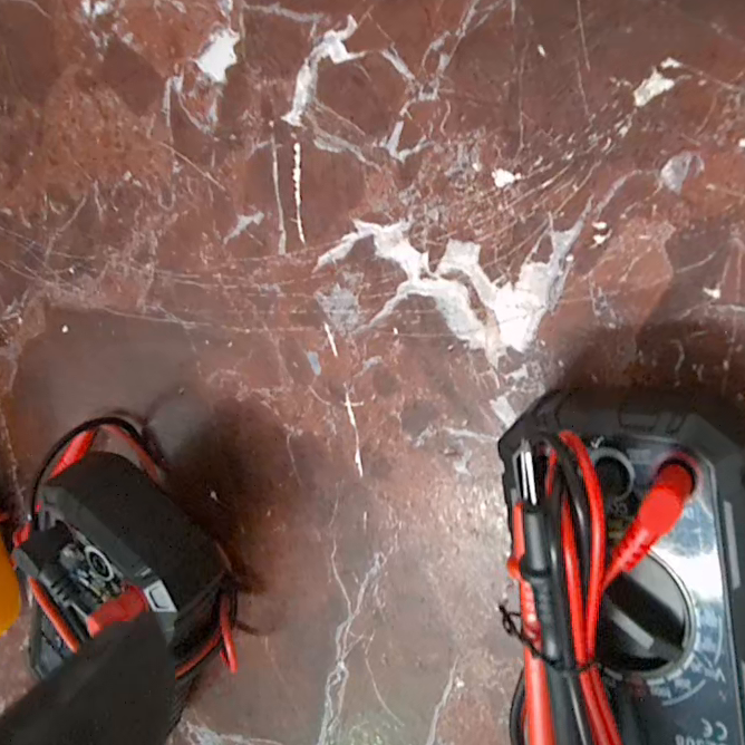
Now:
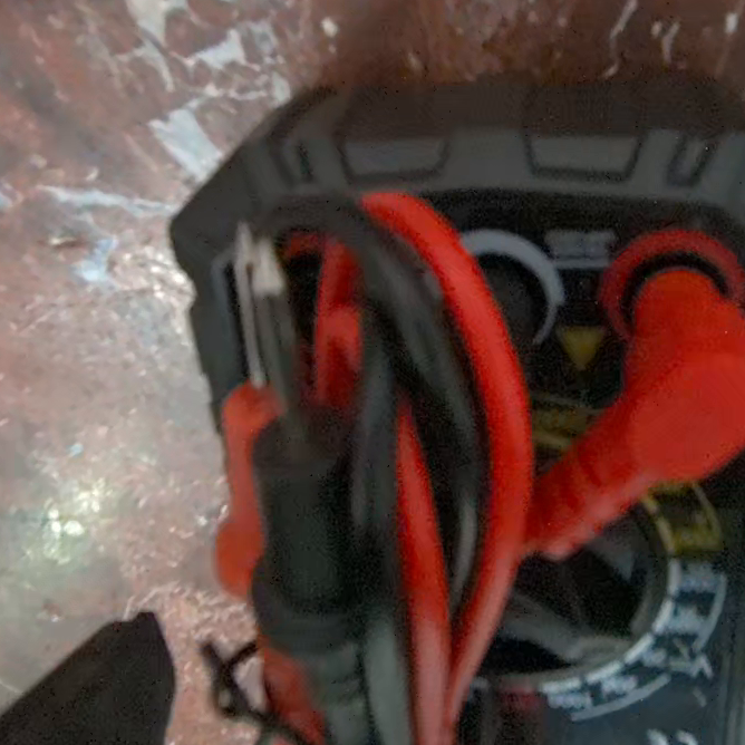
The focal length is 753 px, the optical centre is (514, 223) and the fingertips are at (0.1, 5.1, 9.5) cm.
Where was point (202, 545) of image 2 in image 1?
[495, 624]
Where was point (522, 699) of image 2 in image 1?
[638, 689]
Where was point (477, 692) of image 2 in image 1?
[619, 680]
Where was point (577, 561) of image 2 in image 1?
[655, 606]
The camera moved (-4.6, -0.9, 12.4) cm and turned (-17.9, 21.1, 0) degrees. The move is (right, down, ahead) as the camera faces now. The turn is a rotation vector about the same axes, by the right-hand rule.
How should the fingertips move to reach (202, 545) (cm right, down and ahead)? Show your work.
Same point in image 1: (495, 624)
Lens distortion: small, but non-square pixels can throw off triangulation
Estimated depth ≈ 12.9 cm
Right of the camera ≈ -5.3 cm
Down from the camera ≈ 5.1 cm
From the fingertips = (right, down, depth) − fingertips = (-5.3, 5.1, 12.9) − (0.1, 5.1, 9.5) = (-5.4, 0.0, 3.4) cm
Between the fingers? no
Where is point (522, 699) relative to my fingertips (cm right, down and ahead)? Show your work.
Same point in image 1: (638, 689)
Lens distortion: small, but non-square pixels can throw off triangulation
Estimated depth ≈ 9.5 cm
Right of the camera ≈ 0.1 cm
Down from the camera ≈ 5.6 cm
From the fingertips = (right, down, depth) − fingertips = (0.1, 5.6, 9.5) − (0.1, 5.1, 9.5) = (0.0, 0.5, 0.0) cm
Between the fingers? yes
